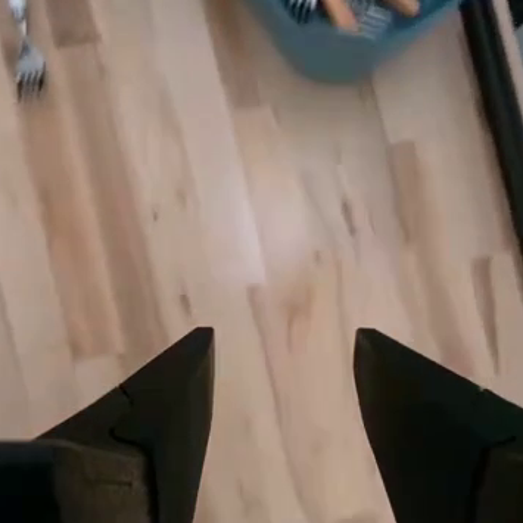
what's the forward distance to the teal bin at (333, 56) from the fingertips along the tool axis
Roughly is fine.
~320 millimeters.
To get the teal bin straight ahead of the gripper, up or down in its camera view?
Up.
Do we move right or left to line up with the teal bin?
Right.
